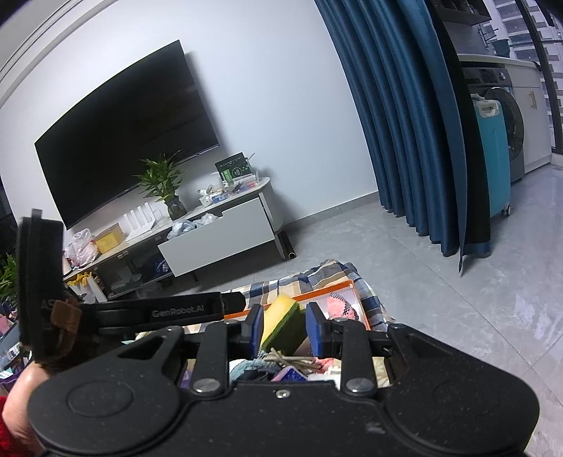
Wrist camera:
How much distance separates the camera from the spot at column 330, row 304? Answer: The estimated depth of the spot at column 330, row 304 from the camera is 39.3 centimeters.
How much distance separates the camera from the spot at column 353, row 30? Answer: The estimated depth of the spot at column 353, row 30 from the camera is 101.2 centimeters.
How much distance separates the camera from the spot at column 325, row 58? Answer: The estimated depth of the spot at column 325, row 58 from the camera is 135.8 centimeters.
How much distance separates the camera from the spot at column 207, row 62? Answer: The estimated depth of the spot at column 207, row 62 from the camera is 133.5 centimeters.
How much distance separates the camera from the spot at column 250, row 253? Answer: The estimated depth of the spot at column 250, row 253 from the camera is 179.0 centimeters.
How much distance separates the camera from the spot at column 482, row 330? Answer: The estimated depth of the spot at column 482, row 330 from the camera is 61.8 centimeters.
